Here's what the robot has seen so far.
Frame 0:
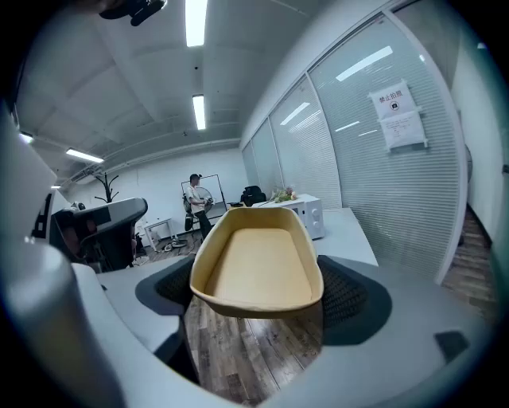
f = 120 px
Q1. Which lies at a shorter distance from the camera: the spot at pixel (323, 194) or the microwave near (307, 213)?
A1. The microwave near (307, 213).

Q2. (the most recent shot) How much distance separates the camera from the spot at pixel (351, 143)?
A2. 0.94 m.

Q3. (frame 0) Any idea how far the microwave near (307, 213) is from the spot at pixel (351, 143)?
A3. 0.91 m.

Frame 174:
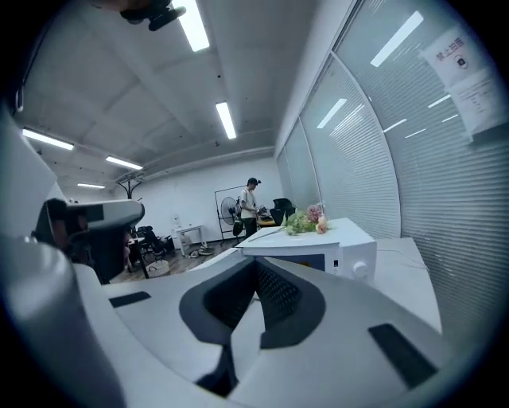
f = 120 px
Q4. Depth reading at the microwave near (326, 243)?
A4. 0.34 m.

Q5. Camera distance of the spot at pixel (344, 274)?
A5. 0.29 m.

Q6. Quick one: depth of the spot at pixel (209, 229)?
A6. 4.44 m.

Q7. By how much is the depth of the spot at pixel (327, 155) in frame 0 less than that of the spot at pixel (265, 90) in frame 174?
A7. 1.11 m.

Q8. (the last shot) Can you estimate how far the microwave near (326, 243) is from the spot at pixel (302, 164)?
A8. 2.09 m.

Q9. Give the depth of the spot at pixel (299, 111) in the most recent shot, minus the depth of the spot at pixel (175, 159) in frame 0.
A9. -2.29 m.

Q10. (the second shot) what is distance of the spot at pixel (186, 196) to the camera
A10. 4.48 m.

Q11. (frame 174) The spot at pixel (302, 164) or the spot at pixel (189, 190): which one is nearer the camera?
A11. The spot at pixel (302, 164).

